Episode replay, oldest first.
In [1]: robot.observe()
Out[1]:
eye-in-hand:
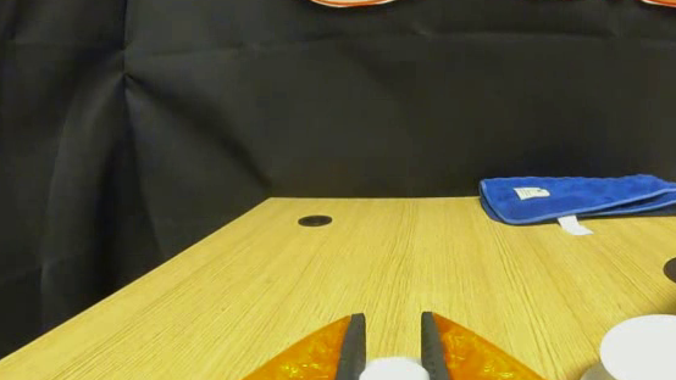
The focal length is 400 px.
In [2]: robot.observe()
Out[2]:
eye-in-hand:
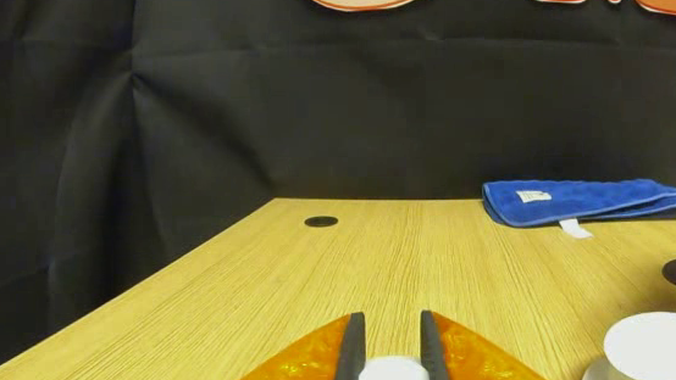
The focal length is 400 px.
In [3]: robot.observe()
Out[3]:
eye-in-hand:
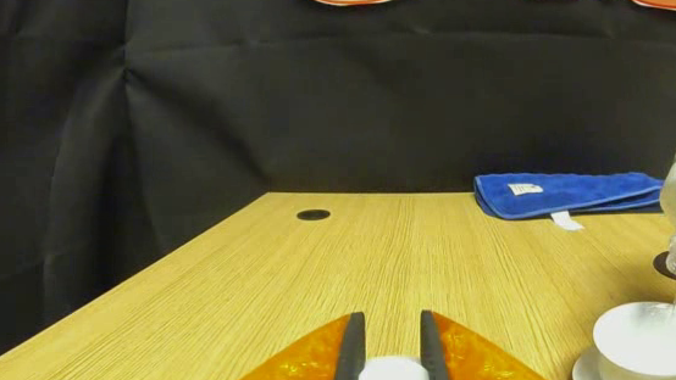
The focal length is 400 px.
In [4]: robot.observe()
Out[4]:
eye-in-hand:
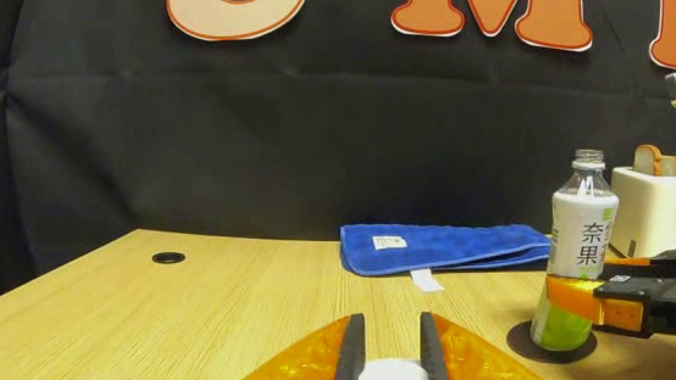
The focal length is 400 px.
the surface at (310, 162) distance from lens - 66.1 cm
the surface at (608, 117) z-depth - 56.6 cm
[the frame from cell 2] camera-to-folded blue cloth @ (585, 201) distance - 54.9 cm
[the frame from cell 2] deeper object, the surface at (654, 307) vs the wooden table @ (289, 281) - the wooden table @ (289, 281)
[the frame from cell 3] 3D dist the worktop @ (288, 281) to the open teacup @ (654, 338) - 34.2 cm
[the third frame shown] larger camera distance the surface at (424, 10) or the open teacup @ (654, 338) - the surface at (424, 10)
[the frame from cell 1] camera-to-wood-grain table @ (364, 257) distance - 48.4 cm
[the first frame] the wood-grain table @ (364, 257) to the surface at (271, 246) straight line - 13.1 cm
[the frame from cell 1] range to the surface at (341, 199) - 76.1 cm
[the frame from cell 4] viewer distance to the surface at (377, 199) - 66.8 cm
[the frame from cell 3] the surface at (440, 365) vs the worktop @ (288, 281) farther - the worktop @ (288, 281)
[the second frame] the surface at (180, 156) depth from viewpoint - 70.9 cm
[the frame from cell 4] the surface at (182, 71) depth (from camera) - 61.5 cm
